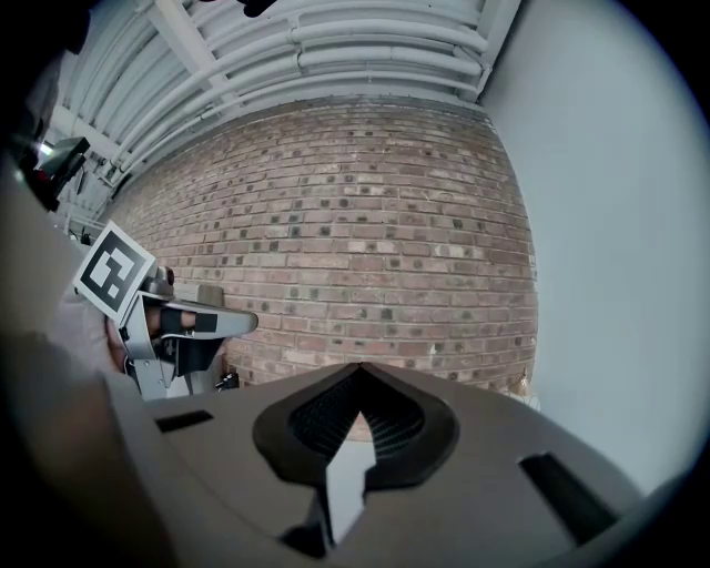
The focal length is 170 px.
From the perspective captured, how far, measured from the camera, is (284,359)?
1.828 feet

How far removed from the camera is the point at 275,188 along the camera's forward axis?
0.629 meters

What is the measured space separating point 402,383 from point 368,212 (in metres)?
0.606

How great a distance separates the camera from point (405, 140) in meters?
0.627

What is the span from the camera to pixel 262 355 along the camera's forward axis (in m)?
0.562

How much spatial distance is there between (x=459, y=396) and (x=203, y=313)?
20.2cm

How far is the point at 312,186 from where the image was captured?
619mm

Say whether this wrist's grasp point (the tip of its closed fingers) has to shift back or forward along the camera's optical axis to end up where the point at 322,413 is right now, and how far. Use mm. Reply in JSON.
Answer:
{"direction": "back", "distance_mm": 39}

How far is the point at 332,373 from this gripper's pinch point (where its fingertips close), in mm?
17

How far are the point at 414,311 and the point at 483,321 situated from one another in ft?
0.905

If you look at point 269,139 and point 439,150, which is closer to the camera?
point 439,150

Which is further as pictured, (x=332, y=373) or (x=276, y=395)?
(x=332, y=373)

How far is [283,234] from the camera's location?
1.981 feet

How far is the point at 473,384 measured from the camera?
51.3cm

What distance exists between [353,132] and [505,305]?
1.014 metres

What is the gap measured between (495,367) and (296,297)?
809 millimetres

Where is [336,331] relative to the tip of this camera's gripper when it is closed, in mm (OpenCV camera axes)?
(-72, 108, 452)

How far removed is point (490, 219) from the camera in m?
0.570

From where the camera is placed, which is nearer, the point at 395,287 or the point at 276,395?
the point at 276,395

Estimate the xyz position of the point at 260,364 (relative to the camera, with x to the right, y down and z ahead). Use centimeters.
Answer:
(-38.5, 31.1, 55.9)

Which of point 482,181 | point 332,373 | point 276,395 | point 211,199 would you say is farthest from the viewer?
point 211,199

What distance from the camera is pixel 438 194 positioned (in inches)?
23.24

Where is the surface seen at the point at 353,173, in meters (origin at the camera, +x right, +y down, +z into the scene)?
(-0.026, -0.452, 0.616)

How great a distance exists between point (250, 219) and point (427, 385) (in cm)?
81.4

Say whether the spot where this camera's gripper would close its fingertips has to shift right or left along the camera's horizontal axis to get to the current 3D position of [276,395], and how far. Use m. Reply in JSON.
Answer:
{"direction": "left", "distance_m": 0.030}

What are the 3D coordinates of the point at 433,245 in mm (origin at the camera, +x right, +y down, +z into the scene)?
(265, -138, 571)

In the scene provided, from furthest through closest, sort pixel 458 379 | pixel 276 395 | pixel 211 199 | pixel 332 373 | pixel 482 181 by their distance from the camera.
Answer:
pixel 211 199, pixel 482 181, pixel 458 379, pixel 332 373, pixel 276 395
